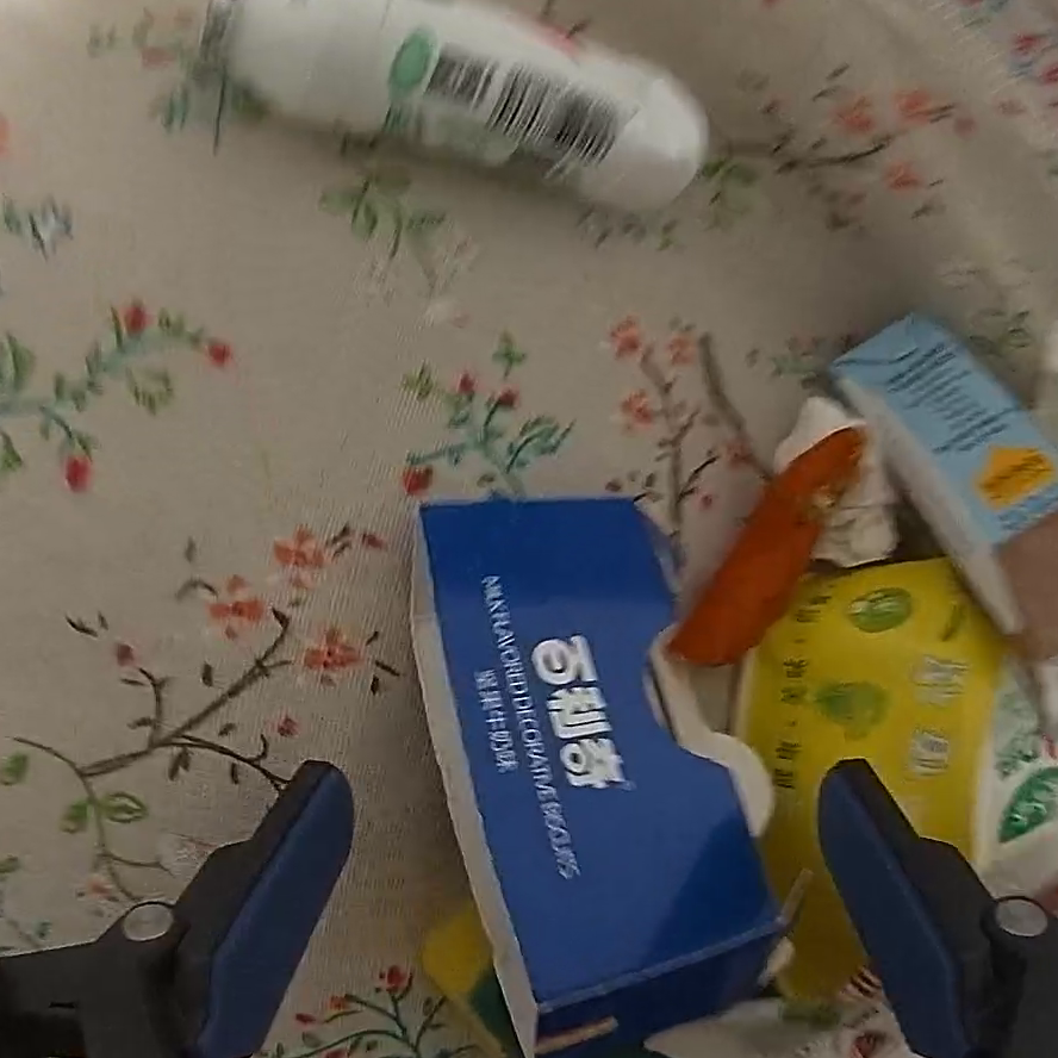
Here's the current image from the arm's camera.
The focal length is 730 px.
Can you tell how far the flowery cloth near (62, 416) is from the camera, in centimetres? Roughly 10.5 centimetres
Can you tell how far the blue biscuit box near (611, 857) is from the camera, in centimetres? Roughly 11.4 centimetres
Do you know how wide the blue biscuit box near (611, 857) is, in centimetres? Roughly 4.0 centimetres
